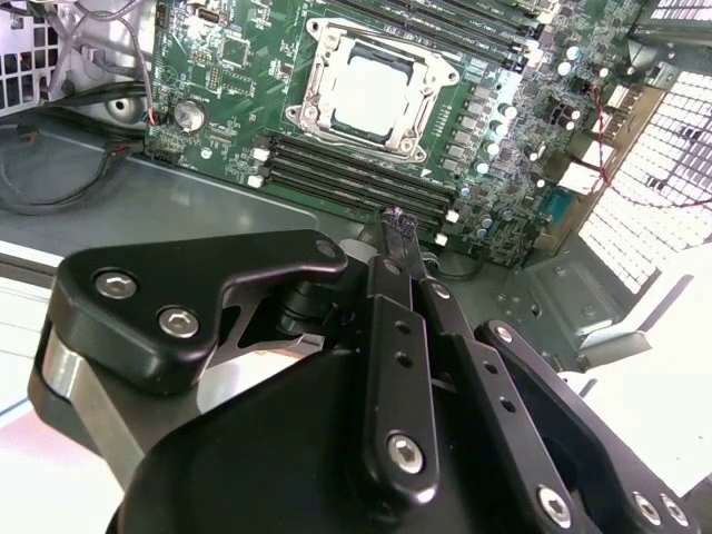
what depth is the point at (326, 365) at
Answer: Depth: 3.3 inches.
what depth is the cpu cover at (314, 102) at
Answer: Depth: 11.7 inches.
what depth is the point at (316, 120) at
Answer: Depth: 11.9 inches.
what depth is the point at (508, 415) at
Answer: Depth: 3.1 inches.
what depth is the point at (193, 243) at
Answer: Depth: 3.7 inches.
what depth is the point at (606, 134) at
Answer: Depth: 11.4 inches.
